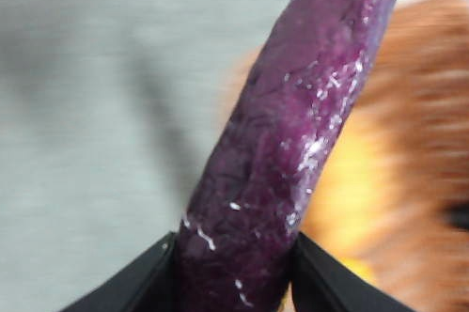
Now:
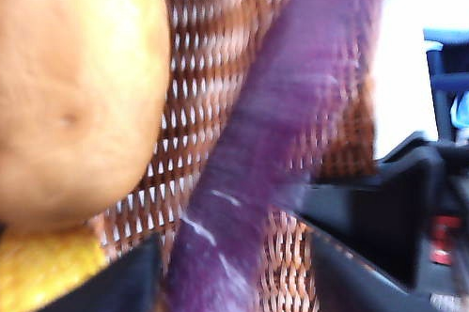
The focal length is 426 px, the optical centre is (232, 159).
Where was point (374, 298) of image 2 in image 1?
on the gripper
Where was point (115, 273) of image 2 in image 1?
on the gripper
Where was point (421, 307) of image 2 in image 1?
on the gripper
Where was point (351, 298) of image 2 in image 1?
on the gripper
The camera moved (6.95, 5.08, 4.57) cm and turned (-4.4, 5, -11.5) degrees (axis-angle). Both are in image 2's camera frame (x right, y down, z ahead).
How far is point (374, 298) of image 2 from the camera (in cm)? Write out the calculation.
Match in image 1: it moves with the camera, so can't triangulate
Estimated depth ≈ 11.0 cm
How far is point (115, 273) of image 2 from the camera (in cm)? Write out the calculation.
Match in image 1: it moves with the camera, so can't triangulate
Estimated depth ≈ 12.0 cm
